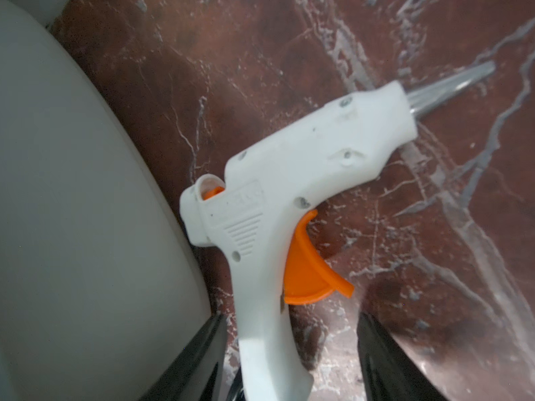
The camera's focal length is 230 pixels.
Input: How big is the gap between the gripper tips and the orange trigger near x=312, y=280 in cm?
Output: 2.1 centimetres
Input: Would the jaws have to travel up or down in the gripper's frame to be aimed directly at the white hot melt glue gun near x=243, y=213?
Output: up
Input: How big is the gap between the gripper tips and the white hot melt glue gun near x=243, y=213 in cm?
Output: 4.9 centimetres
